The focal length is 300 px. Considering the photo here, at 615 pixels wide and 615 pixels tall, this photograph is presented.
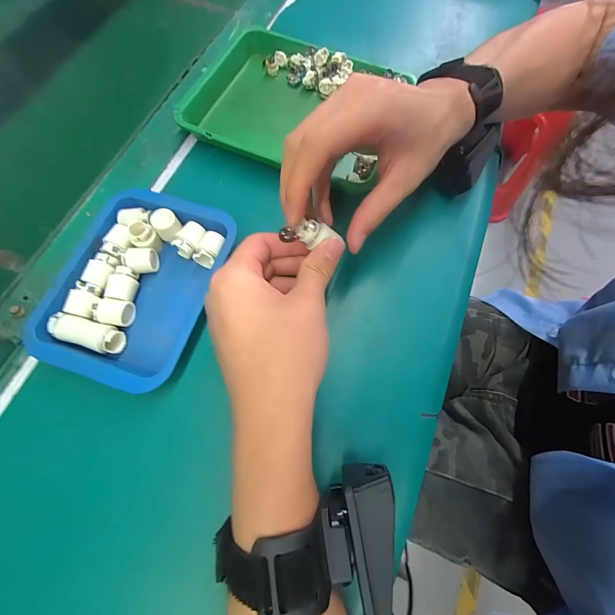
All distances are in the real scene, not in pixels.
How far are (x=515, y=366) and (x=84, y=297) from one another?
0.478 m

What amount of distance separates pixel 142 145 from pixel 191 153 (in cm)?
5.6

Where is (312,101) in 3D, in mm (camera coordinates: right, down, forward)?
(6, -226, 331)

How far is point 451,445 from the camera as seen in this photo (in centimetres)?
35.9

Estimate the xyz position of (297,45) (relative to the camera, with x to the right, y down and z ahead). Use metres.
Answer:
(-0.011, -0.290, 0.334)

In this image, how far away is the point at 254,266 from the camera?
0.191 meters

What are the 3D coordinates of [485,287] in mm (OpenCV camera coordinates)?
(641, -73, 1089)

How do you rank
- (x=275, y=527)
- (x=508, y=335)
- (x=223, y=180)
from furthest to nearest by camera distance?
(x=508, y=335), (x=223, y=180), (x=275, y=527)

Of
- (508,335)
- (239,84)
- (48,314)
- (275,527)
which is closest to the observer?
(275,527)

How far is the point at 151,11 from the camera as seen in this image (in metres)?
0.380

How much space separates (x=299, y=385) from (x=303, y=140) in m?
0.141

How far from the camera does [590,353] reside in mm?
274

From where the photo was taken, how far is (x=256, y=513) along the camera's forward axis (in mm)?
147

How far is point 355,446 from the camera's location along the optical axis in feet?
0.753

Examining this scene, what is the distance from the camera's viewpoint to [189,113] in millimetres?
300

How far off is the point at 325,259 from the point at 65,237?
0.247 meters

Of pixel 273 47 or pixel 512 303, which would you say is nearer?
pixel 273 47

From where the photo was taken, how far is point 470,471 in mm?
335

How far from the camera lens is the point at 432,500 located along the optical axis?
34.6 centimetres

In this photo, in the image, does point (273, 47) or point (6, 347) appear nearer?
point (6, 347)

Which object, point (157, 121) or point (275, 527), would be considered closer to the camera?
point (275, 527)

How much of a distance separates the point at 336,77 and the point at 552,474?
17.91 inches

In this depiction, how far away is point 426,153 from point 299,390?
0.181 m
